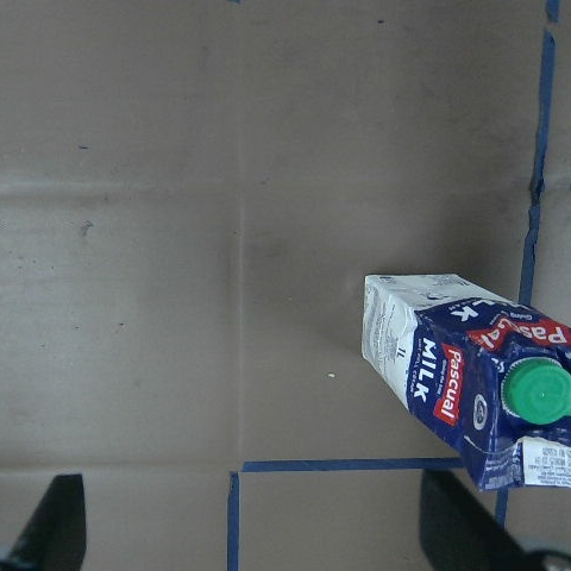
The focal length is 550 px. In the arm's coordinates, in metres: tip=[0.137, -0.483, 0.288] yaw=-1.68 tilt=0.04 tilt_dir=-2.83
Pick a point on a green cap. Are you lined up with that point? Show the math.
Green cap: at (540, 393)
Going straight down, the gripper lands at: (220, 310)
Error right in the picture ≈ 0.147 m
Error up in the picture ≈ -0.010 m
Picture right, in the arm's axes = (cos(yaw), sin(yaw)) = (cos(-1.68), sin(-1.68)) = (-0.109, -0.994)
Picture up, in the arm's axes = (-sin(yaw), cos(yaw)) = (0.994, -0.109)
Move = error right × picture right + error up × picture up = 0.147 × (-0.109, -0.994) + (-0.010) × (0.994, -0.109) = (-0.026, -0.145) m
Goal = tip + move = (0.137, -0.483) + (-0.026, -0.145) = (0.111, -0.628) m
Distance to move = √((-0.026)² + (-0.145)²) = 0.147 m
Lined up (within 0.02 m)? 0.147 ≥ 0.02, so no
